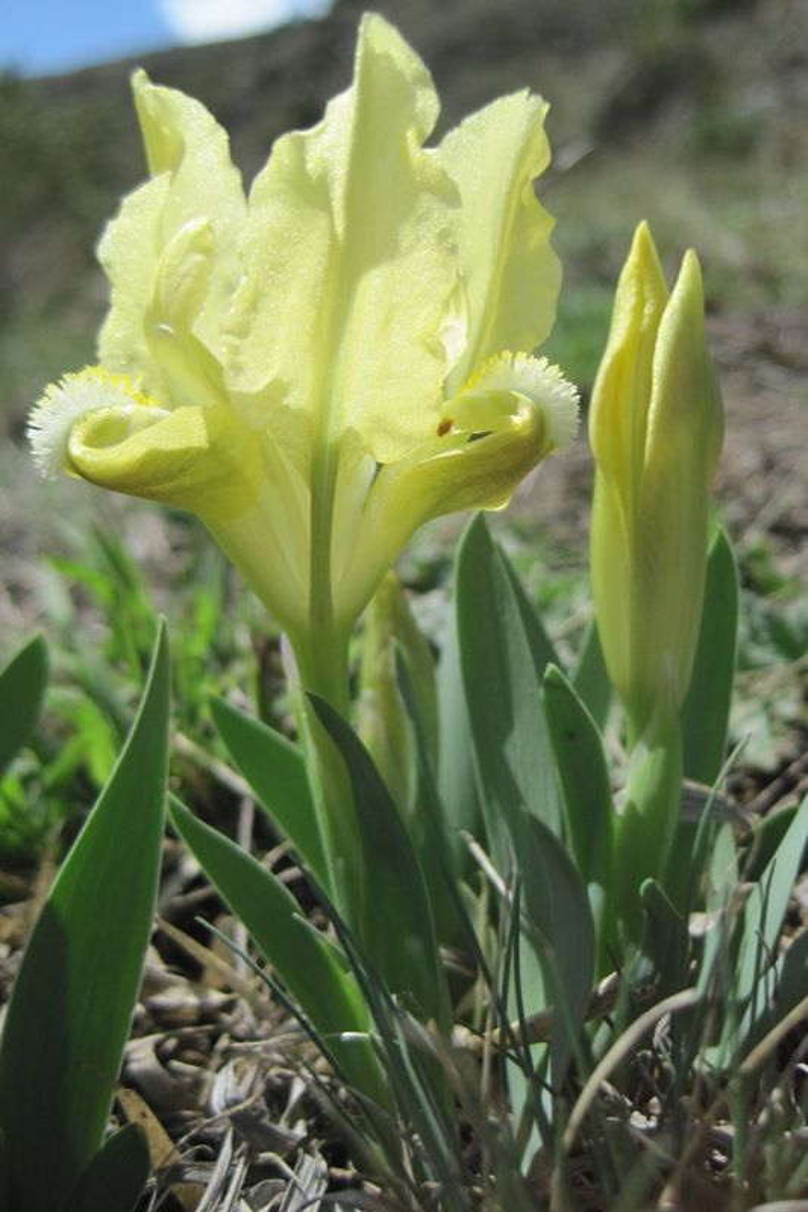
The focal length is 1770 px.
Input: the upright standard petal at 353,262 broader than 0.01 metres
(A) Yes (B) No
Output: A
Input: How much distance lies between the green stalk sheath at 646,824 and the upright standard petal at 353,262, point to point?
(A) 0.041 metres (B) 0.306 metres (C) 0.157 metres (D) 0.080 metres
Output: D
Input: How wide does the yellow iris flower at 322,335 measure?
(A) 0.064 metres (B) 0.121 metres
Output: A
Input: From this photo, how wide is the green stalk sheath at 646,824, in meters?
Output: 0.007 metres.
